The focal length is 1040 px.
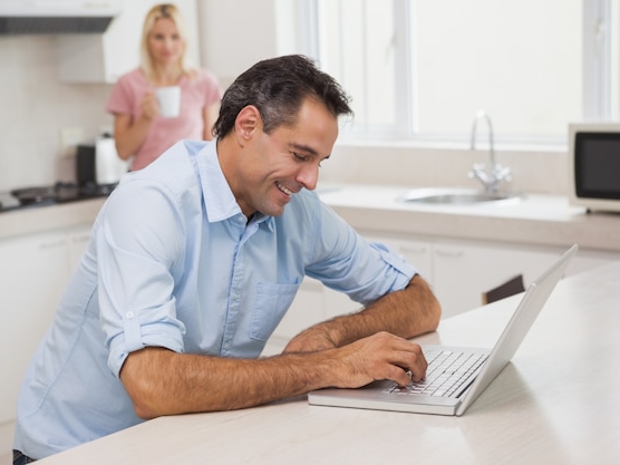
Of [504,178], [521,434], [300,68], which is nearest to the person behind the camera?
[521,434]

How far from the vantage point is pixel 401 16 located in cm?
477

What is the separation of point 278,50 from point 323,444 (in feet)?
12.1

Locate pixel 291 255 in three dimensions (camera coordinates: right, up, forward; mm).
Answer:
(-38, -48, 2121)

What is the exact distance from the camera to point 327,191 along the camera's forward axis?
458 centimetres

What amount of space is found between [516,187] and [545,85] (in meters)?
0.45

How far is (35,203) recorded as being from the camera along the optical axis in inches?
171

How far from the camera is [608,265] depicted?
108 inches

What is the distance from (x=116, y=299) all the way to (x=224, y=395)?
9.5 inches

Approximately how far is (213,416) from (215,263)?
343mm

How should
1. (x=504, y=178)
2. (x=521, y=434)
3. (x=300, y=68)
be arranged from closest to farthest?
(x=521, y=434)
(x=300, y=68)
(x=504, y=178)

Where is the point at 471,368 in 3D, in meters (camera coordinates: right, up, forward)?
(0.29, -0.25, 1.87)

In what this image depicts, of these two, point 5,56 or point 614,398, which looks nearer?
point 614,398

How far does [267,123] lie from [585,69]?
264cm

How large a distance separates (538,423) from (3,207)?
3.10 m

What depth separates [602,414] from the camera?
1.64 meters

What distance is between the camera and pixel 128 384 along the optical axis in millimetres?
1702

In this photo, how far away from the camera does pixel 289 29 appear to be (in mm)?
5109

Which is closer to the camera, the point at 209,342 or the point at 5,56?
the point at 209,342

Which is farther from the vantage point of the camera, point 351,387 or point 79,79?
point 79,79

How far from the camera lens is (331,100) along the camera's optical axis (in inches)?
73.0

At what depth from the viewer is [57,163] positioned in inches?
197

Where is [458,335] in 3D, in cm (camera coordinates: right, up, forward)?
(31, -21, 217)
